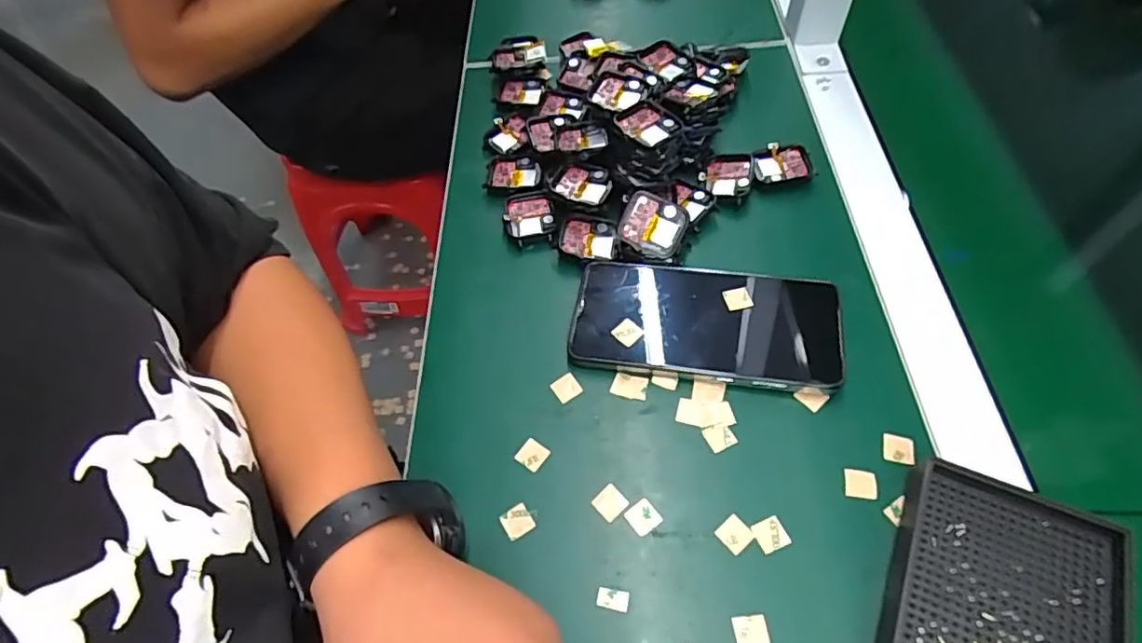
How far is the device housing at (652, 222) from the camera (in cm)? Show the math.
Edges: (620, 219), (682, 244)
Physical size across the view ≈ 4.5 cm
Size in pixels = √((682 - 620)² + (244 - 219)²) = 67 px
Focal length ≈ 590 px
Depth = focal length × physical size / size in pixels = 590 × 4.5 / 67 = 39.6 cm
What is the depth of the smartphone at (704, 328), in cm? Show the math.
Edges: (573, 312), (842, 340)
Physical size across the view ≈ 17.0 cm
Size in pixels = √((842 - 573)² + (340 - 312)²) = 270 px
Depth = focal length × physical size / size in pixels = 590 × 17.0 / 270 = 37.1 cm
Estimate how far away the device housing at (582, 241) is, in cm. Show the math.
Edges: (557, 239), (615, 239)
Physical size across the view ≈ 4.1 cm
Size in pixels = 615 - 557 = 58 px
Depth = focal length × physical size / size in pixels = 590 × 4.1 / 58 = 41.7 cm
